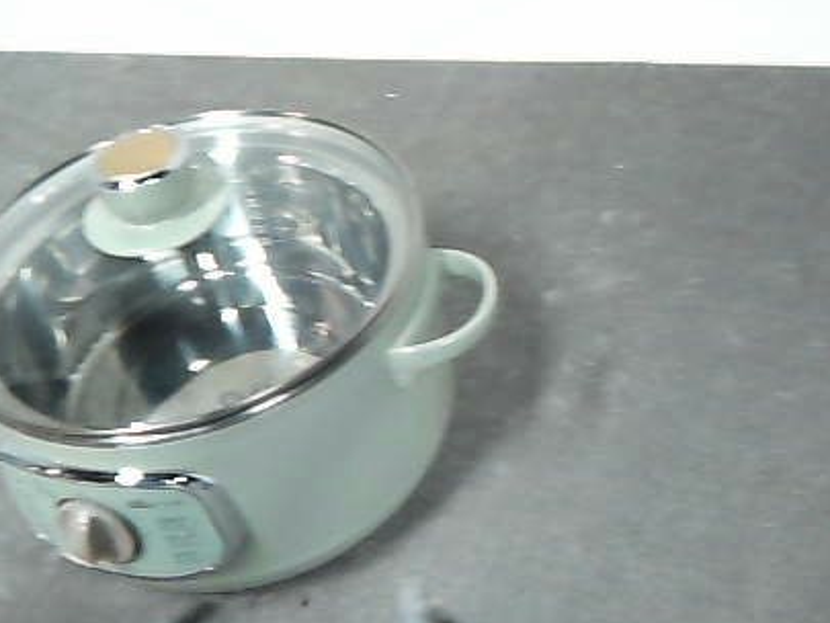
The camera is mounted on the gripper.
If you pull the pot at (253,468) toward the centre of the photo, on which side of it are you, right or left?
right
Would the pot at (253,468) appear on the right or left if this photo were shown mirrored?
right
